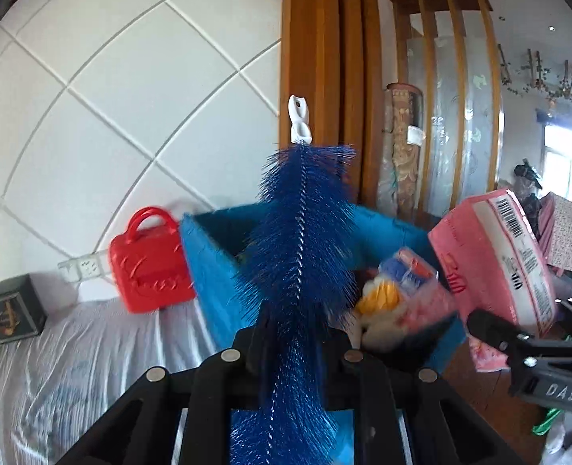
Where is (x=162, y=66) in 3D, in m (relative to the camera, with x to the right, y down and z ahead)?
(-0.368, -0.502, 0.542)

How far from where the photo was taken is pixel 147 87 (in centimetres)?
54.4

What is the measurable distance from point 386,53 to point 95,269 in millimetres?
1637

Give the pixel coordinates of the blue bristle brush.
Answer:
[302, 248]

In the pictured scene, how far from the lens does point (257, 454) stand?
3.22 inches

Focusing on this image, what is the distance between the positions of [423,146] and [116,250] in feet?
4.43

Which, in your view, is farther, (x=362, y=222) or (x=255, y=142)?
(x=255, y=142)

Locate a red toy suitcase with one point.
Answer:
[151, 264]

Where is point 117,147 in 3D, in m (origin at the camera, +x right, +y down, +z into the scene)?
(-0.484, -0.251, 0.557)

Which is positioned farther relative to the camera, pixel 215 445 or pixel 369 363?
pixel 369 363

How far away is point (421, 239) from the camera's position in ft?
1.44

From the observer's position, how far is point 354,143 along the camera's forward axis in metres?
0.86

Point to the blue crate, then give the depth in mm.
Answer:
(211, 272), 370 mm

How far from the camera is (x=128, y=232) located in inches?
21.88

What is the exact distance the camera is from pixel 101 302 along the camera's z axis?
0.63m

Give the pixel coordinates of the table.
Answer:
(63, 360)

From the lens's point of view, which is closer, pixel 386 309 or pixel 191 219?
pixel 386 309

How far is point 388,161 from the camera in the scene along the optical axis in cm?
102.2

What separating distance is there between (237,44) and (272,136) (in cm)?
37.0

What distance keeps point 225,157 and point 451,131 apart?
3.782 feet

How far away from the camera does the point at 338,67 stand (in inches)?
27.89

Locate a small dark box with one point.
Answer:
(11,316)
